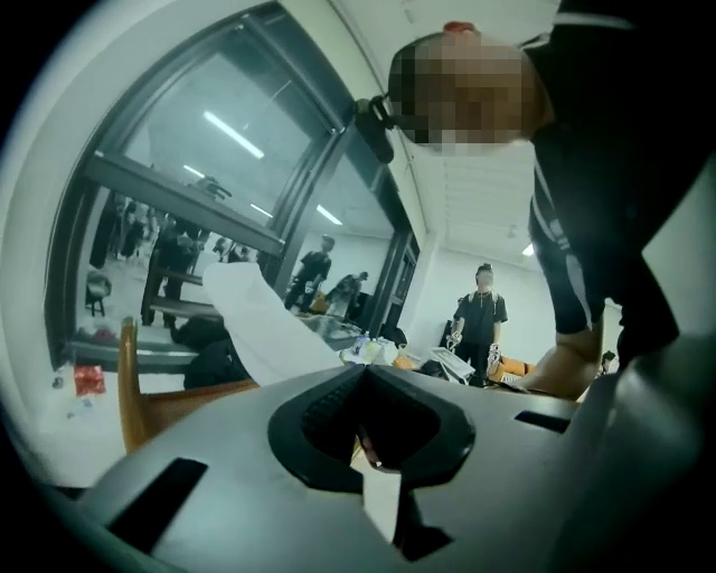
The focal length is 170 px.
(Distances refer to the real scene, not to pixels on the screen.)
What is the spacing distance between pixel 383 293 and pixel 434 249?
1632 mm

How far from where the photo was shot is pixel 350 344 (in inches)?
67.02

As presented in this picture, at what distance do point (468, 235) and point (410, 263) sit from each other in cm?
157.9

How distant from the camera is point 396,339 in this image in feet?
8.060

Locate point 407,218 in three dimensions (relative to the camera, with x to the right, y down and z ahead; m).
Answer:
(0.617, -0.887, 2.105)

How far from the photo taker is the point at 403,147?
1443mm

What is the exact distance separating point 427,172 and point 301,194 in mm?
1778

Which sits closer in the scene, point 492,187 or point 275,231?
point 275,231

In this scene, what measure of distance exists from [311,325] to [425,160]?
2.248 m

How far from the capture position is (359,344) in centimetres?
158.2

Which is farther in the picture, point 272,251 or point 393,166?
point 393,166

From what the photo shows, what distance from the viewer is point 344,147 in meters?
0.850

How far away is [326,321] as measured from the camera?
1.725m

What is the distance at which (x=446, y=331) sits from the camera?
11.125ft

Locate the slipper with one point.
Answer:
[258, 326]

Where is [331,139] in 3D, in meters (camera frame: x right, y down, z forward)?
(-0.171, -0.851, 0.792)

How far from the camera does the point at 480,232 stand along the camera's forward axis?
115.20 inches

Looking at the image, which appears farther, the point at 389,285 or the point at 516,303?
the point at 516,303
